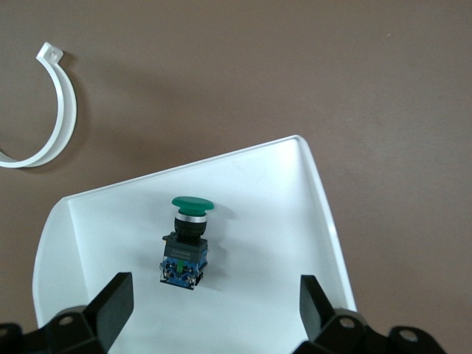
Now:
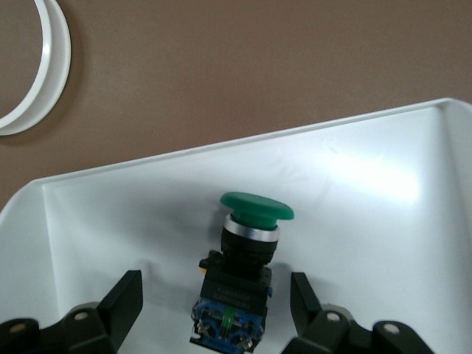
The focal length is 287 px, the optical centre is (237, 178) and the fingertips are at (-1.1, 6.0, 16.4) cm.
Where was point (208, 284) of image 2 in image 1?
[167, 248]
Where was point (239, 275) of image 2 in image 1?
[184, 242]
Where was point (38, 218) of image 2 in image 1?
[67, 221]
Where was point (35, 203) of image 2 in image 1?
[65, 211]
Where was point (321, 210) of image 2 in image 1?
[233, 203]
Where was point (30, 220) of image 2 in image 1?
[63, 222]
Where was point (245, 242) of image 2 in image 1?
[186, 224]
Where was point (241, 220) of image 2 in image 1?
[184, 212]
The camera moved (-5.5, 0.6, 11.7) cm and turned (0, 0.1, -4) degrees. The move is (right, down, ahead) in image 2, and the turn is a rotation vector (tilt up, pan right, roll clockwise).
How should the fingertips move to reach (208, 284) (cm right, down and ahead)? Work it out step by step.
Match in image 1: (167, 248)
Lens distortion: small
Without the rotation = (167, 248) rotated by (0, -0.1, 4) degrees = (162, 243)
Disparity in x = 162 − 208 = -46 px
Pixels from centre = 162 − 237 = -75 px
Depth = (focal length × move right − pixels from centre × move ahead) ÷ disparity = (287 × (-5.5) − (-75) × 11.7) ÷ (-46) = (-1578.5 − (-877.5)) ÷ (-46) = -701 ÷ (-46) = 15.2 cm
Right of the camera = (x − centre x) × depth ÷ focal length = (208 − 237) × 15.2 ÷ 287 = -1.5 cm
Down from the camera = (y − centre y) × depth ÷ focal length = (284 − 178) × 15.2 ÷ 287 = 5.6 cm
From the fingertips = (right, down, depth) − fingertips = (-1.5, 5.6, 15.2) − (-1.1, 6.0, 16.4) = (-0.4, -0.4, -1.2) cm
Would closing now pinch that exact spot? yes
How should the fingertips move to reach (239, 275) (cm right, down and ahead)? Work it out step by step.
Match in image 1: (184, 242)
Lens distortion: small
Without the rotation = (184, 242) rotated by (0, -0.1, 4) degrees = (179, 238)
Disparity in x = 179 − 239 = -60 px
Pixels from centre = 179 − 237 = -58 px
Depth = (focal length × move right − pixels from centre × move ahead) ÷ disparity = (287 × (-5.5) − (-58) × 11.7) ÷ (-60) = (-1578.5 − (-678.6)) ÷ (-60) = -899.9 ÷ (-60) = 15.0 cm
Right of the camera = (x − centre x) × depth ÷ focal length = (239 − 237) × 15.0 ÷ 287 = 0.1 cm
Down from the camera = (y − centre y) × depth ÷ focal length = (275 − 178) × 15.0 ÷ 287 = 5.1 cm
From the fingertips = (right, down, depth) − fingertips = (0.1, 5.1, 15.0) − (-1.1, 6.0, 16.4) = (1.2, -0.9, -1.4) cm
Would closing now pinch that exact spot? maybe
